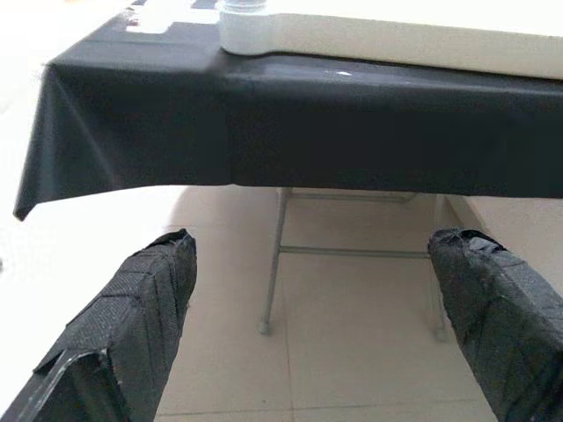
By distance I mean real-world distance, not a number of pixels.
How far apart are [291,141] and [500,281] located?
0.26 m

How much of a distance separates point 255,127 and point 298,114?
4.0 centimetres

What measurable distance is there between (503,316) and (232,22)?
1.020 feet

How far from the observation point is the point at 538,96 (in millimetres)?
294

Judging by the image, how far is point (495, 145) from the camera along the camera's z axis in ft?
1.04

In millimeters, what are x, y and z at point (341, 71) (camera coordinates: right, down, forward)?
(53, -119, 311)

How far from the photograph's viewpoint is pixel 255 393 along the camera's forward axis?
2.716 feet

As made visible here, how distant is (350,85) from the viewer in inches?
11.74

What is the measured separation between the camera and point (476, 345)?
0.262 feet

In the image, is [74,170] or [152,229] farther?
[152,229]

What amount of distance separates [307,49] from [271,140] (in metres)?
0.09

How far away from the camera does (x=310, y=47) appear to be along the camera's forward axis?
32.1 centimetres

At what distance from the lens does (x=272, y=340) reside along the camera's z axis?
3.055ft

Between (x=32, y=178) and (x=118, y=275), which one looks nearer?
(x=118, y=275)

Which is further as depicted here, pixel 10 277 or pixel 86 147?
pixel 10 277

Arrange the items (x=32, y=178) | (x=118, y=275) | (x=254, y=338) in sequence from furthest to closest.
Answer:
(x=254, y=338) > (x=32, y=178) > (x=118, y=275)

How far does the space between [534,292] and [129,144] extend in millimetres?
329

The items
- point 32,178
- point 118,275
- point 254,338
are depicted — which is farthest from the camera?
point 254,338

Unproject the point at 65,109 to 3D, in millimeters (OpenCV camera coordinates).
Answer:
(-185, -84, 302)

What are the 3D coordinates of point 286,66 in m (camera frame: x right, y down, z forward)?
(0.005, -0.125, 0.313)

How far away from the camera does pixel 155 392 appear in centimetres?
7.5

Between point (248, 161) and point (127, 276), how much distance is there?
0.26 meters

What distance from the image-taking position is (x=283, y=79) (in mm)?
298
